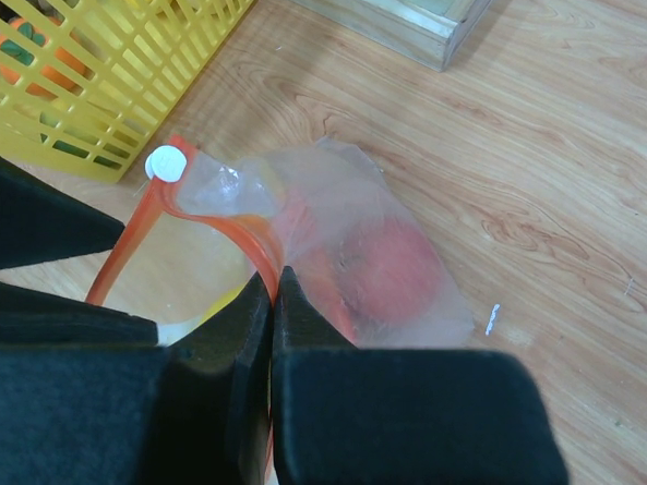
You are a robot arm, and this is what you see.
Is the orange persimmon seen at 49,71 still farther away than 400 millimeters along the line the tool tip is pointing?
no
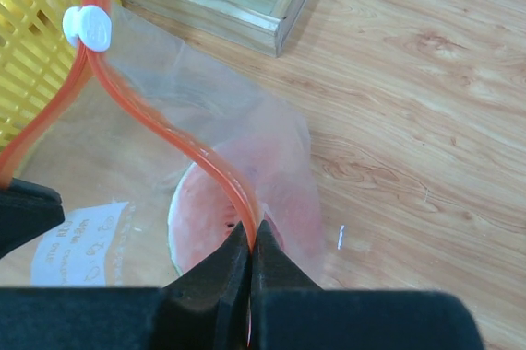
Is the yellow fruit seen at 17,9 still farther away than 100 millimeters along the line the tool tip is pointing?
yes
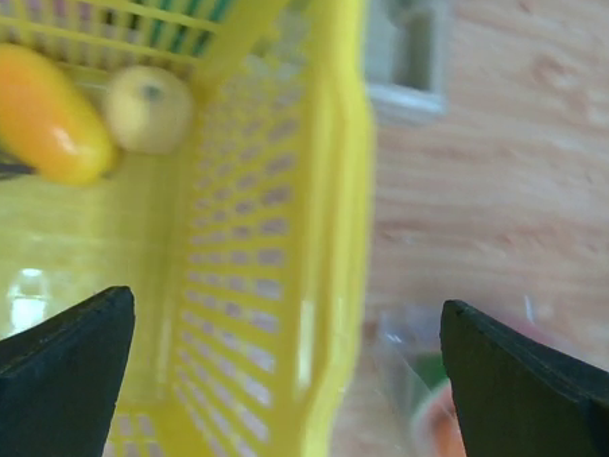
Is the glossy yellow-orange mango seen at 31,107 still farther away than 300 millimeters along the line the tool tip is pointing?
no
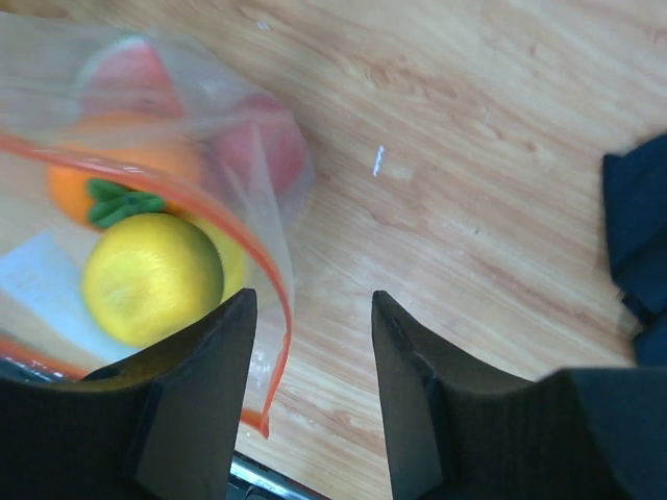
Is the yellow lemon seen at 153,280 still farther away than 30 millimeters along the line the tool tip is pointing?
yes
